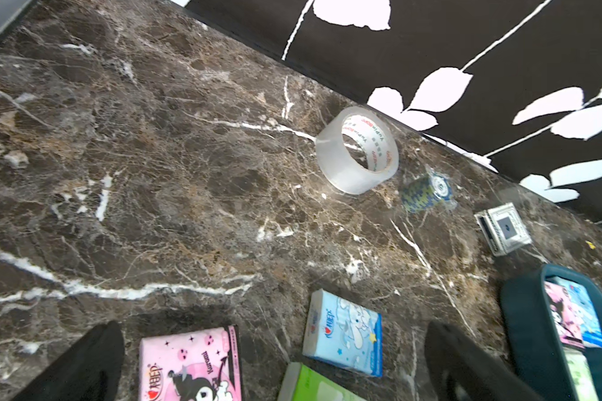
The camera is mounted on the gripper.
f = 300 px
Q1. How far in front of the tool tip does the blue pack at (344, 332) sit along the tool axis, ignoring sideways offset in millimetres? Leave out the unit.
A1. 122

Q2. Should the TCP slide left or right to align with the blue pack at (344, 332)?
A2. right

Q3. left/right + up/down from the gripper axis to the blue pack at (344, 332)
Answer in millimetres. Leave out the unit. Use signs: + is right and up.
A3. 59, -167

